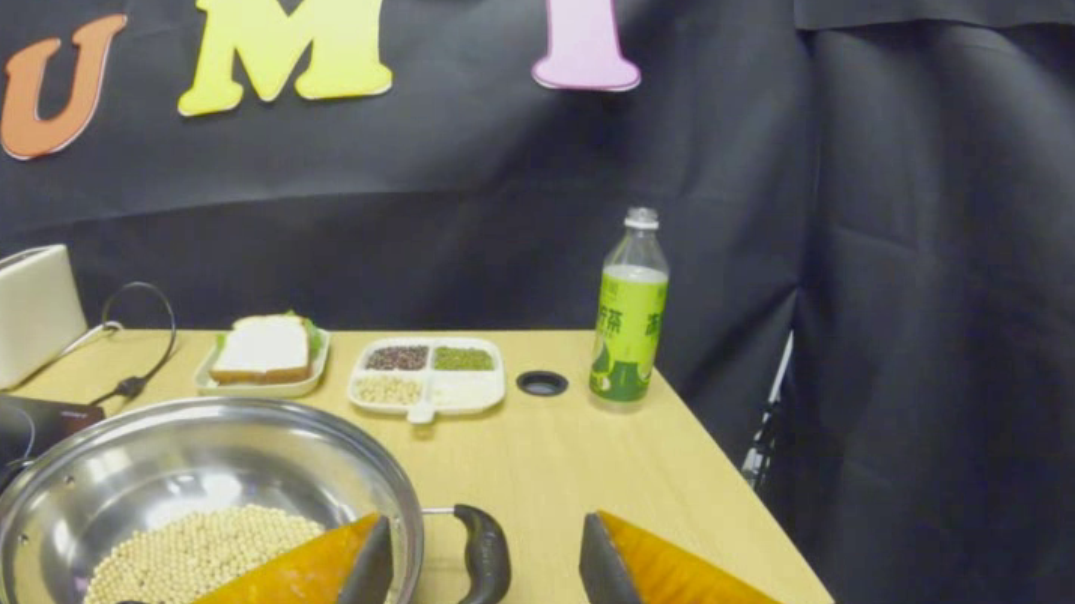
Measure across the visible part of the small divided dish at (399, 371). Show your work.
Real size ≈ 16.4 cm
Edge pixels: (351, 375), (504, 375)
Size in the image = 504 - 351 = 153 px
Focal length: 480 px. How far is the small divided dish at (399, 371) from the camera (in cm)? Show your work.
Distance = focal length × real size / size in the image = 480 × 16.4 / 153 = 51.5 cm
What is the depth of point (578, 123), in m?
0.68
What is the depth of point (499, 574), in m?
0.19
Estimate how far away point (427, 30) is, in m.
0.62
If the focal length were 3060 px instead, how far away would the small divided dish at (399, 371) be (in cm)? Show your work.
Distance = focal length × real size / size in the image = 3060 × 16.4 / 153 = 328.0 cm
